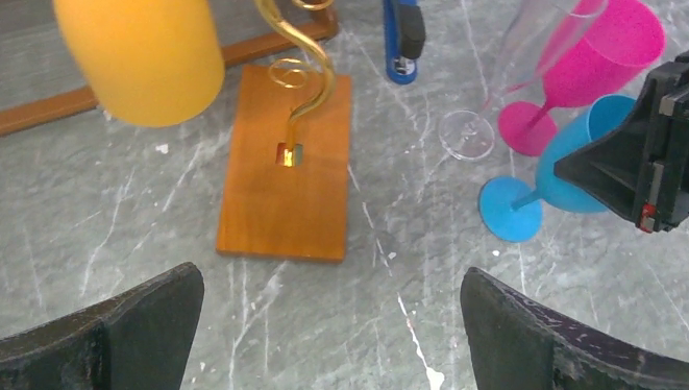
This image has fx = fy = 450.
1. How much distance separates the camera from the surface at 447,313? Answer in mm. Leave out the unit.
435
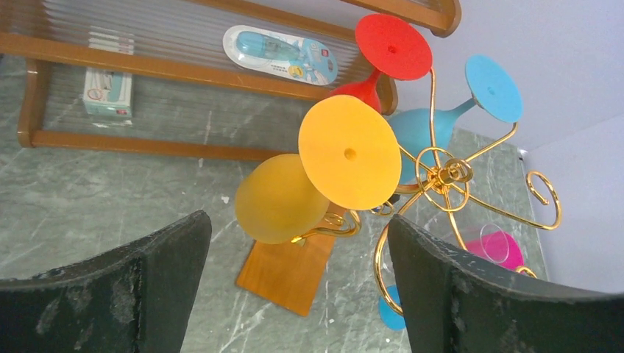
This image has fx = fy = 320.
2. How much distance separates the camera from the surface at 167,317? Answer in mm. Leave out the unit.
104
